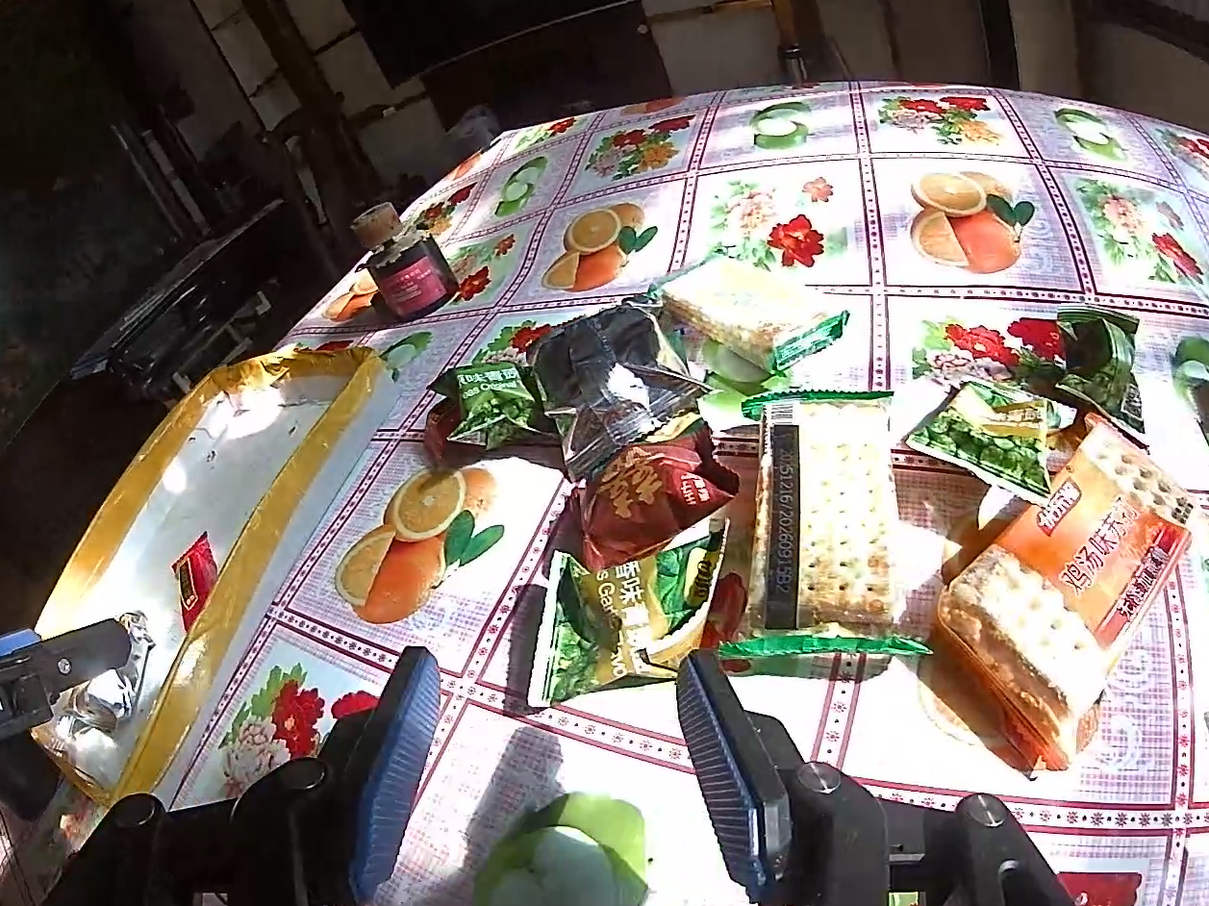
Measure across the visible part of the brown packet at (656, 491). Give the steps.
Physical span: about 5.4 cm
Edge pixels: (581, 535), (715, 457)
Span in the image = sqrt((715 - 581)^2 + (535 - 457)^2) = 155 px
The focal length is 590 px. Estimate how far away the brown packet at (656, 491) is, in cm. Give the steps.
Distance from the camera = focal length * physical span / span in the image = 590 * 5.4 / 155 = 20.6 cm
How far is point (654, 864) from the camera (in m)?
0.143
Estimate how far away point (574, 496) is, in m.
0.248
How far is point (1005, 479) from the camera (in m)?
0.151
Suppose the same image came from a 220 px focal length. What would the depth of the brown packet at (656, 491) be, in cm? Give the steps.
Distance from the camera = focal length * physical span / span in the image = 220 * 5.4 / 155 = 7.7 cm
